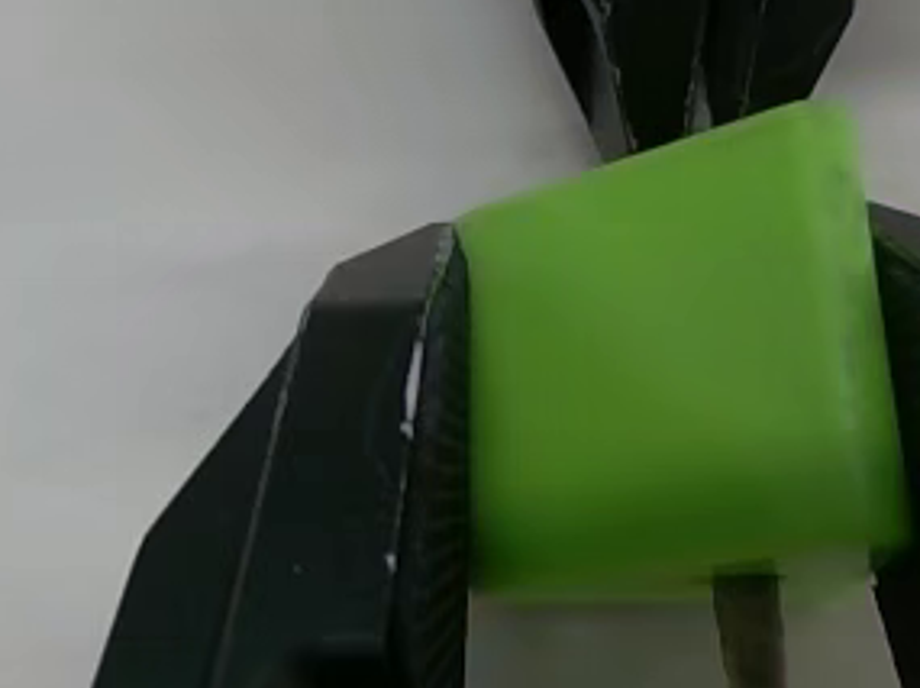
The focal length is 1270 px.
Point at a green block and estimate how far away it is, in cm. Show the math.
Location: (682, 405)
Opposite edges: (657, 153), (694, 581)
Apparent span = √((694 - 657)² + (581 - 153)²) = 430 px
True span ≈ 2.8 cm
Depth = focal length · true span / apparent span = 1270 · 2.8 / 430 = 8.3 cm
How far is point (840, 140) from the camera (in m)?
0.084
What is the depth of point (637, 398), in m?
0.079
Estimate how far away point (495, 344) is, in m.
0.086
